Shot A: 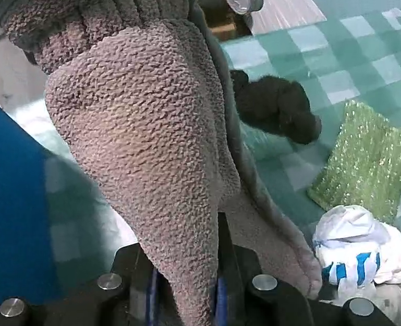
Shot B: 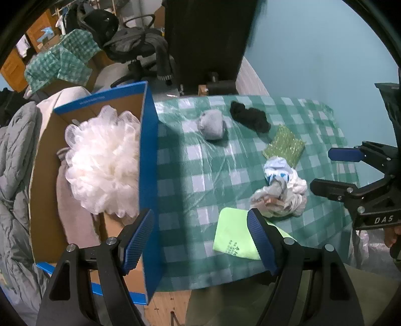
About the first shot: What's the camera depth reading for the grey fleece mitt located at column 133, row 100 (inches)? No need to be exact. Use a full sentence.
The distance between the lens and the grey fleece mitt located at column 133, row 100 is 3 in.
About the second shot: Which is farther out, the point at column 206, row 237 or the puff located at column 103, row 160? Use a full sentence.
Of the point at column 206, row 237 and the puff located at column 103, row 160, the one sitting further away is the point at column 206, row 237.
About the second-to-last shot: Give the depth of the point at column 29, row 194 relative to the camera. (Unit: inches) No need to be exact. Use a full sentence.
The z-distance from the camera to the point at column 29, row 194 is 8 in.
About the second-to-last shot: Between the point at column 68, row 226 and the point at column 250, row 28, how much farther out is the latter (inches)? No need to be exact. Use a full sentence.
The range offset of the point at column 250, row 28 beyond the point at column 68, row 226 is 35 in.
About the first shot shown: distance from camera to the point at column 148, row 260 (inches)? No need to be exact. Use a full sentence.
The point at column 148, row 260 lies at roughly 4 in from the camera.
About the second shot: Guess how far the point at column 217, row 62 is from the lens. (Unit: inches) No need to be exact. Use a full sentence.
The camera sees the point at column 217, row 62 at a depth of 35 in.
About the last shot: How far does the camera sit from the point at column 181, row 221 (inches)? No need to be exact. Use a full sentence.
Along the camera's viewing axis, the point at column 181, row 221 is 10 in out.
